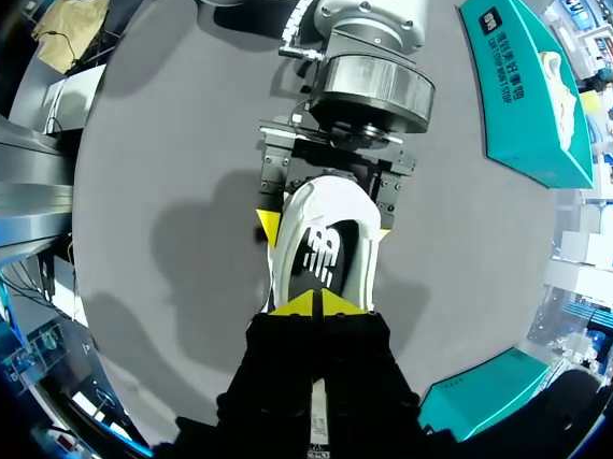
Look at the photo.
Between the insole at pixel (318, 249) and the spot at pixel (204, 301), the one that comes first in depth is the insole at pixel (318, 249).
